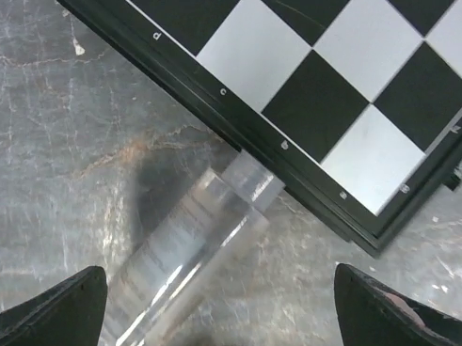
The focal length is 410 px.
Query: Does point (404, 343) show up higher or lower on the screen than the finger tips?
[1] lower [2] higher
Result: [1] lower
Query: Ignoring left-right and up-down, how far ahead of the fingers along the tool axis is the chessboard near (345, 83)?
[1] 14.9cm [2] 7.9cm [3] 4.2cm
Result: [2] 7.9cm
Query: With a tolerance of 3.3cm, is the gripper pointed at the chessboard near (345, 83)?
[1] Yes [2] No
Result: [2] No
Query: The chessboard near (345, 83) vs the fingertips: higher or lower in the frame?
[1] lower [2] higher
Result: [2] higher
